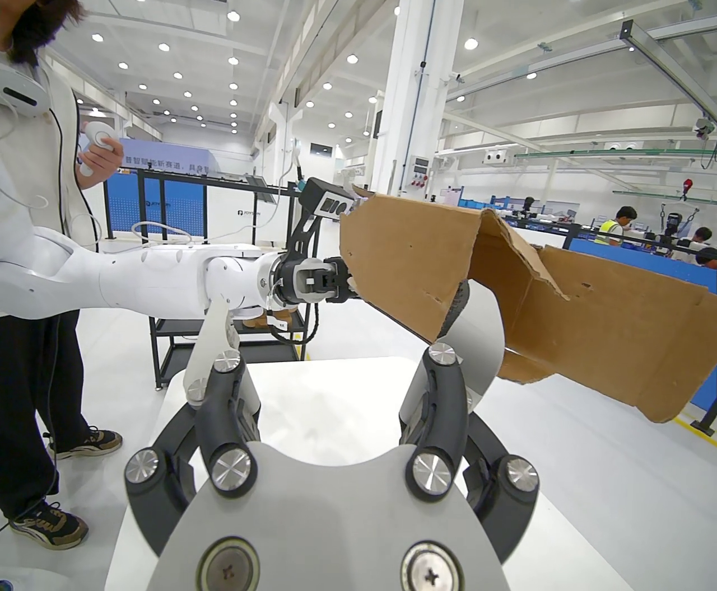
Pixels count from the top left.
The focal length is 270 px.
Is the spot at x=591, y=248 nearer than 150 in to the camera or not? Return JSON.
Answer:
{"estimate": true}
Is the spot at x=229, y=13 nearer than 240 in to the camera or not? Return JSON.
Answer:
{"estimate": true}
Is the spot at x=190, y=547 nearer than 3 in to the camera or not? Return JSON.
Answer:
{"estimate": true}
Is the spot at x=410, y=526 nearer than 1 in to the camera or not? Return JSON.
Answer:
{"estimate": false}
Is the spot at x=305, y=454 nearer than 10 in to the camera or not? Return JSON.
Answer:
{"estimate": false}
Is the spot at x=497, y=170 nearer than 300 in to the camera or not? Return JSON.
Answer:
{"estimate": true}
